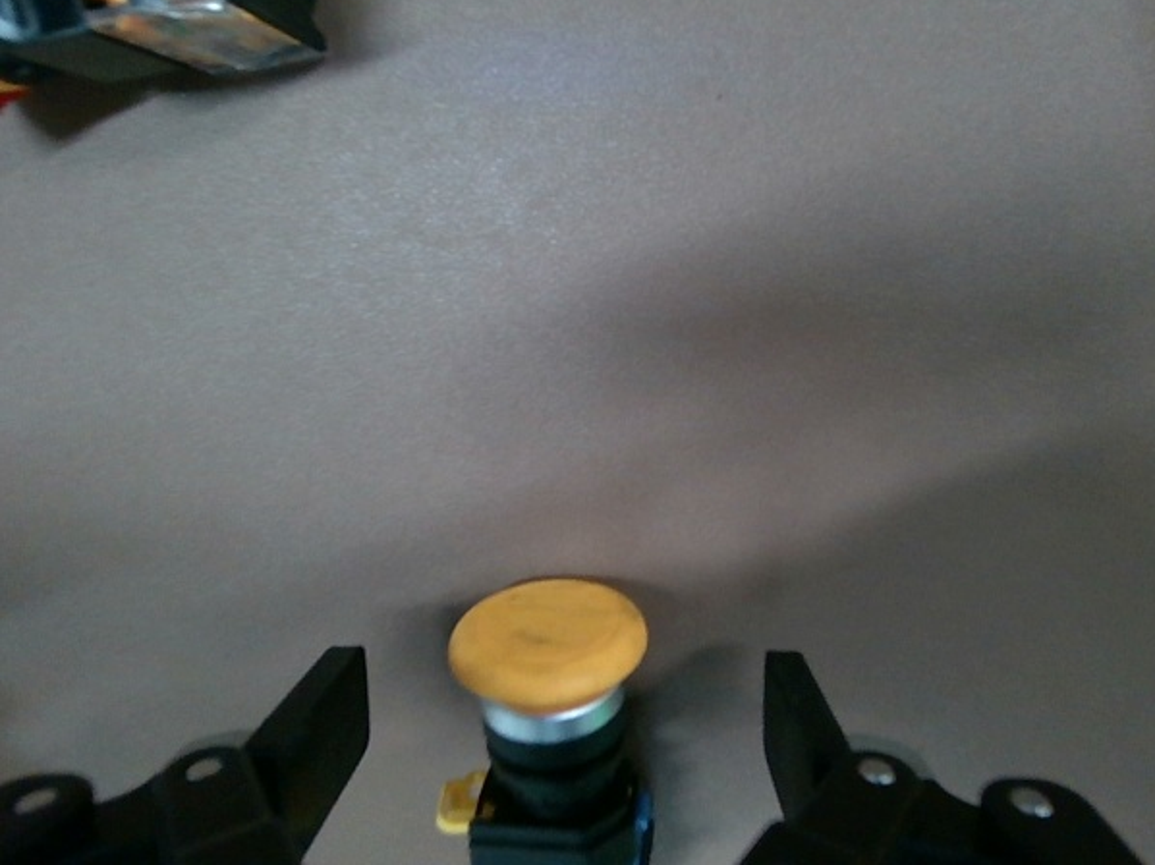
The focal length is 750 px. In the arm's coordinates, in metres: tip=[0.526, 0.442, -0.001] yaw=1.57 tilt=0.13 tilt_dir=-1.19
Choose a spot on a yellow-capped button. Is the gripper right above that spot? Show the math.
Yellow-capped button: at (551, 655)
Where the gripper would land: (573, 676)
Offset right in the image ~ 0.000 m
Offset up in the image ~ 0.016 m
Image right, in the arm's axes = (cos(yaw), sin(yaw)) = (cos(1.57), sin(1.57)) = (0.001, 1.000)
Image up, in the arm's axes = (-sin(yaw), cos(yaw)) = (-1.000, 0.001)
Move = offset right * image right + offset up * image up = 0.000 * (0.001, 1.000) + 0.016 * (-1.000, 0.001) = (-0.016, 0.000) m
Goal = tip + move = (0.526, 0.442) + (-0.016, 0.000) = (0.510, 0.442) m
Length of the move = sqrt((-0.016)**2 + 0.000**2) = 0.016 m
Lined up (within 0.02 m)? 0.016 < 0.02, so yes
